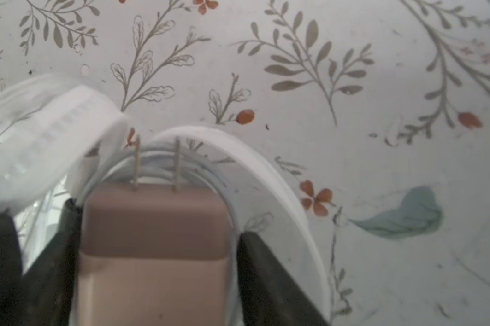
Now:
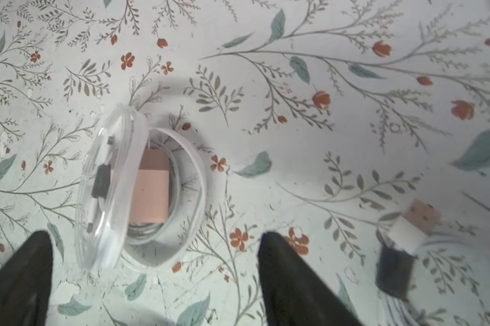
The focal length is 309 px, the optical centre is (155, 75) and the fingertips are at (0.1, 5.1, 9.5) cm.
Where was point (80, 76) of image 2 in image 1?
[47, 13]
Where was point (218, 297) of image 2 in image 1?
out of view
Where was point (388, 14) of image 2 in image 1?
out of view
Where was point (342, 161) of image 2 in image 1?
out of view
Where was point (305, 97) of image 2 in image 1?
out of view
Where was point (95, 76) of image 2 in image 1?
[72, 13]
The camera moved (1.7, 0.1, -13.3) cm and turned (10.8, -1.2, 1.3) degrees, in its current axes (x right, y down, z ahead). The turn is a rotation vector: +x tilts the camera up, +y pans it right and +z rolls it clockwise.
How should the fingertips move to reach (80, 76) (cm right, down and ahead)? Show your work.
Same point in image 1: (47, 13)
Lens distortion: small
With the camera's turn undone = (47, 13) rotated by (-10.8, 1.2, -1.3) degrees = (55, 75)
Shift in x = 55 - 80 = -25 px
Pixels from centre = 55 - 155 = -100 px
Depth = (focal length × move right - pixels from centre × move ahead) / shift = (309 × 1.7 - (-100) × (-13.3)) / (-25) = (525.3 - 1330) / (-25) = -804.7 / (-25) = 32.2 cm
Right of the camera = (x - centre x) × depth / focal length = (80 - 155) × 32.2 / 309 = -7.8 cm
Down from the camera = (y - centre y) × depth / focal length = (76 - 75) × 32.2 / 309 = 0.1 cm
From the fingertips = (right, down, depth) - fingertips = (-7.8, 0.1, 32.2) - (0.1, 5.1, 9.5) = (-7.9, -5.0, 22.7) cm
Would closing now pinch that exact spot? no
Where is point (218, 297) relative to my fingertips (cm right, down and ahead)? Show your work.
Same point in image 1: out of view, so can't triangulate
Depth ≈ 21.1 cm
Right of the camera ≈ 4.3 cm
Down from the camera ≈ 14.2 cm
From the fingertips = (right, down, depth) - fingertips = (4.3, 14.2, 21.1) - (0.1, 5.1, 9.5) = (4.2, 9.1, 11.6) cm
Would closing now pinch that exact spot? no
